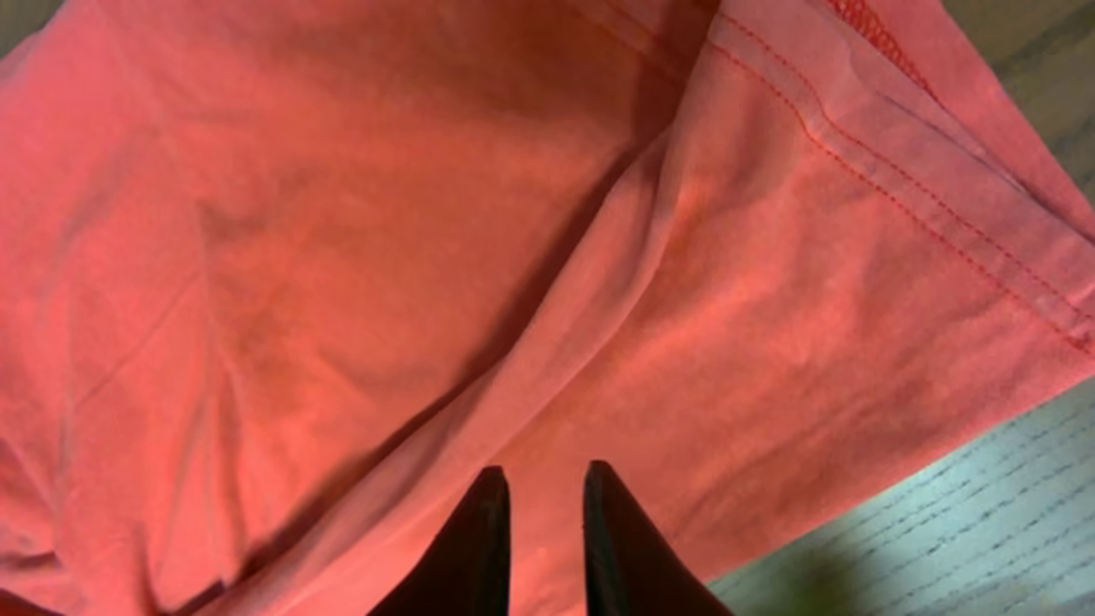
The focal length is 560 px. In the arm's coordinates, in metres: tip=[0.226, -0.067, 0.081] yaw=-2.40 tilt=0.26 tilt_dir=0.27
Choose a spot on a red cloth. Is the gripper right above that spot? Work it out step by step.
Red cloth: pixel (423, 240)
Where the gripper would land: (608, 332)
Error right in the picture ≈ -0.065 m
Error up in the picture ≈ 0.025 m
Picture right, in the arm's axes = (cos(yaw), sin(yaw)) = (cos(-2.40), sin(-2.40)) = (-0.737, -0.675)
Picture up, in the arm's axes = (-sin(yaw), cos(yaw)) = (0.675, -0.737)
Move = error right × picture right + error up × picture up = -0.065 × (-0.737, -0.675) + 0.025 × (0.675, -0.737) = (0.065, 0.025) m
New position = tip + move = (0.226, -0.067) + (0.065, 0.025) = (0.291, -0.042) m
Length of the move = √(0.065² + 0.025²) = 0.070 m
Lined up (within 0.02 m)? 0.070 ≥ 0.02, so no
